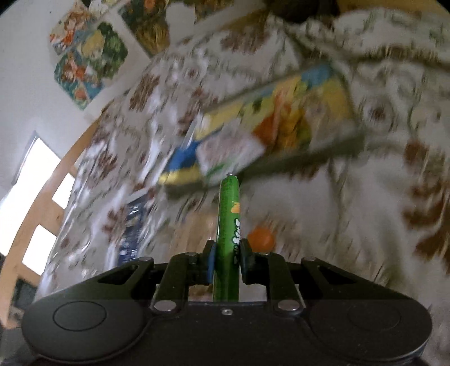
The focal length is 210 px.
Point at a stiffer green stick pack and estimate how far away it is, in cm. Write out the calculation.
Position in the image: (229, 225)
Endpoints: (216, 237), (239, 238)
Apparent span = √((239 − 216)² + (238 − 237)²) = 23 px
True span ≈ 1.5 cm
Depth = focal length × true span ÷ apparent span = 210 × 1.5 ÷ 23 = 13.7 cm
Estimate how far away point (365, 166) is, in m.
0.212
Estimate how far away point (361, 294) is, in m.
0.055
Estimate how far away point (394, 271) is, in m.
0.136
